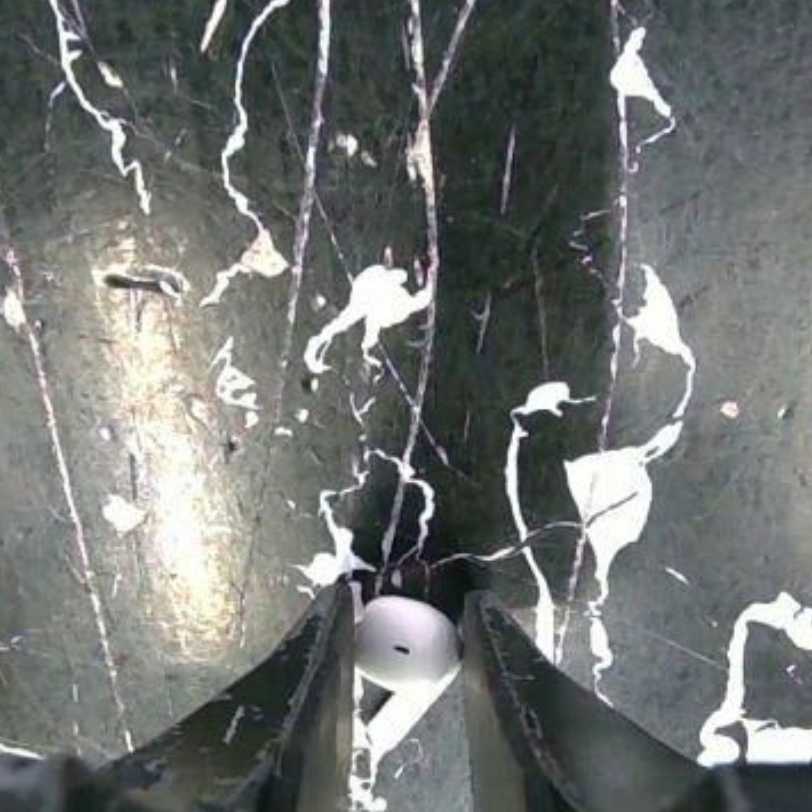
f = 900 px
(1) How far is the white earbud @ [406, 639] from my fingertips?
Solution: about 0.5 centimetres
